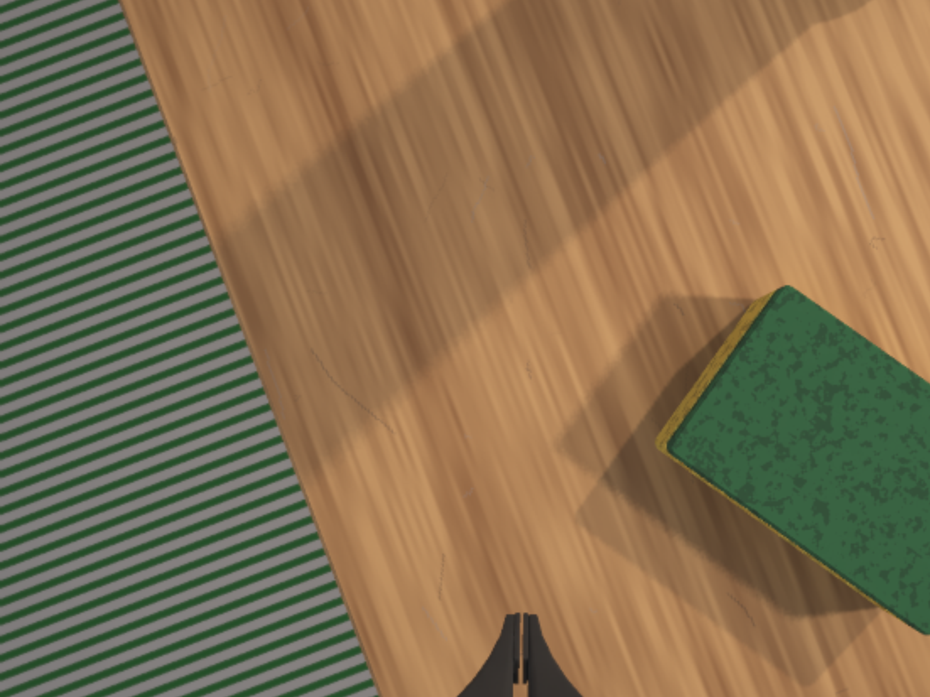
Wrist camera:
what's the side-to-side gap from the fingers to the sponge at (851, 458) Right by 10 centimetres
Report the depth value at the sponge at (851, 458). 21 centimetres
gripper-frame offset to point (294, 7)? Left by 8 centimetres / up by 15 centimetres / forward by 15 centimetres
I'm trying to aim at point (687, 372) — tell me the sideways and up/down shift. Right by 6 centimetres / up by 3 centimetres
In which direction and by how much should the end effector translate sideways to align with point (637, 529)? Right by 4 centimetres
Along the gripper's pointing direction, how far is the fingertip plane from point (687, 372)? 9 centimetres
